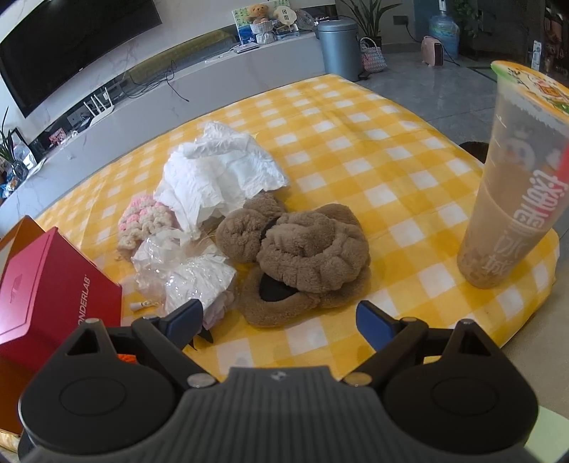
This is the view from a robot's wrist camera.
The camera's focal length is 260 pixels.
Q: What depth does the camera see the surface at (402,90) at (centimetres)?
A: Around 121.6 centimetres
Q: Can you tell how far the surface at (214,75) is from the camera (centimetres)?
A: Around 132.5 centimetres
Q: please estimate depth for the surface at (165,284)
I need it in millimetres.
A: Around 214 millimetres
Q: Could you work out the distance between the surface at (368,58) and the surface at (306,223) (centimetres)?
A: Around 168.6 centimetres
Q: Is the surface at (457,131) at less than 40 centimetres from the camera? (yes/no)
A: No
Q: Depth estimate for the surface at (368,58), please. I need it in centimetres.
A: Around 134.1 centimetres
